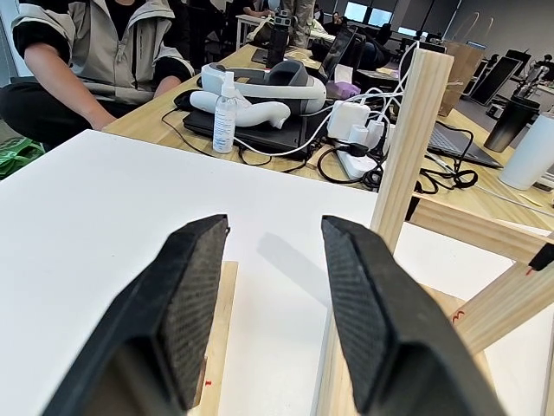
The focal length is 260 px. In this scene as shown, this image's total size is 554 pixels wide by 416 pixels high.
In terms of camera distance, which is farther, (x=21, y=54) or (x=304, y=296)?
(x=21, y=54)

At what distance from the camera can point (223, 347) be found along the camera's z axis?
217mm

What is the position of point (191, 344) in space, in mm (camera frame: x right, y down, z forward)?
(-22, 33, 68)

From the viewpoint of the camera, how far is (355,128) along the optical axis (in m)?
0.560

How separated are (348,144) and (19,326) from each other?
55.0 centimetres

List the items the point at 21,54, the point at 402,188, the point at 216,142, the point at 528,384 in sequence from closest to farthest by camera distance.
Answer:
the point at 402,188 < the point at 528,384 < the point at 216,142 < the point at 21,54

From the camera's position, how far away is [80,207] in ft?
1.020

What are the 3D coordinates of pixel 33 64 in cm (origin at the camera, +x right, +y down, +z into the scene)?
(-61.8, -38.5, 65.5)

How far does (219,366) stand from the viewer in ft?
0.681

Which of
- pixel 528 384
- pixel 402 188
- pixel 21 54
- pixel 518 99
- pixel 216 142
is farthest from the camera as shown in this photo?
pixel 518 99

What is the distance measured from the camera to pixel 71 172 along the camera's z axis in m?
0.355

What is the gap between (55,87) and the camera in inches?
25.58

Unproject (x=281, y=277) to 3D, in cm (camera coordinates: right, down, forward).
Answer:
(0.7, 6.9, 28.8)

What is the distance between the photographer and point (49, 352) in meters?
0.194

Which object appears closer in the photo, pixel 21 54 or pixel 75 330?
pixel 75 330

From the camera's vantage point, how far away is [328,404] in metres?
0.181

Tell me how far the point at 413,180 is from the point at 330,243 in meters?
0.133

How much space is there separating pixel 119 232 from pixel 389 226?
10.94 inches

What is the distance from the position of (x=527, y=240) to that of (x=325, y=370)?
0.603 feet

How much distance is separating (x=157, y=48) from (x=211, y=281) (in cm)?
103.8

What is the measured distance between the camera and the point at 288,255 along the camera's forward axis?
0.316 m

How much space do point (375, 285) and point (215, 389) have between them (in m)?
0.189

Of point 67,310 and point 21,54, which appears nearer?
point 67,310
